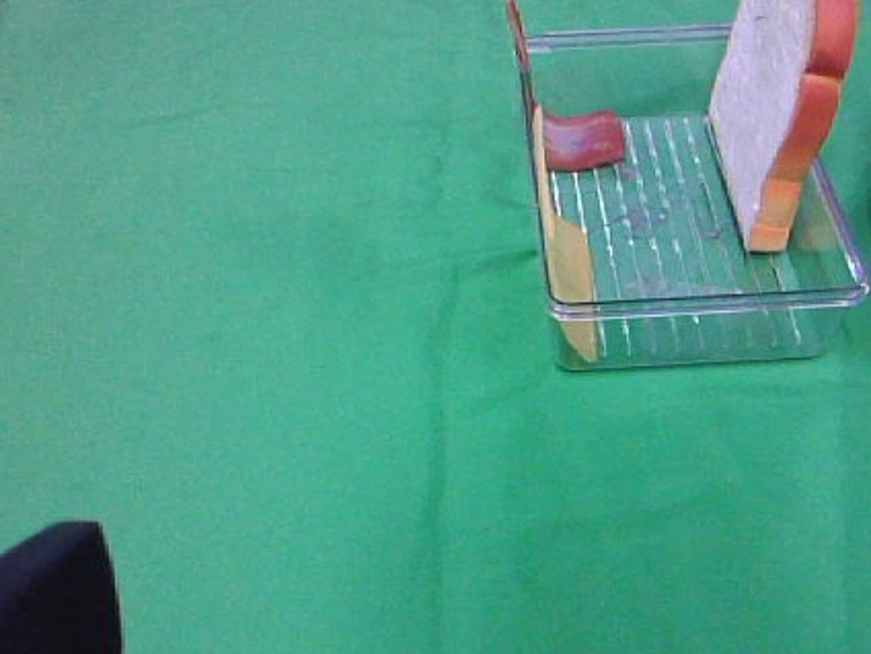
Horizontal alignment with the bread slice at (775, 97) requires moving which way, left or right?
right

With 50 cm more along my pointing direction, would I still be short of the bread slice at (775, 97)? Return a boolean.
false

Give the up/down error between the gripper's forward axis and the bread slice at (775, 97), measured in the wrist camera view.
0.5 cm up

